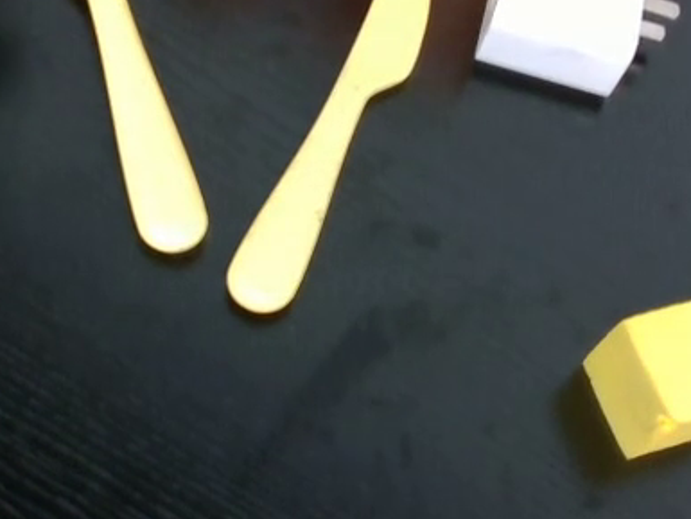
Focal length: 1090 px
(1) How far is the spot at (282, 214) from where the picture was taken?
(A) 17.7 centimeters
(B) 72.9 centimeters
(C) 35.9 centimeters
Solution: (C)
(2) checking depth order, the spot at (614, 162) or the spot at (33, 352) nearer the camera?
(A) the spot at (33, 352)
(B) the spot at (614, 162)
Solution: (A)
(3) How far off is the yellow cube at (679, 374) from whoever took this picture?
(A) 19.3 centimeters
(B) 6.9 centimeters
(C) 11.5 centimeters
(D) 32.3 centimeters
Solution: (D)
